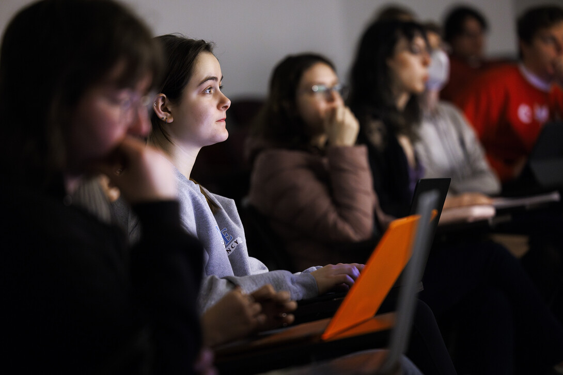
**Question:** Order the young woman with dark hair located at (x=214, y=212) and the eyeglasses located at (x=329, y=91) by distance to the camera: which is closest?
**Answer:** young woman with dark hair

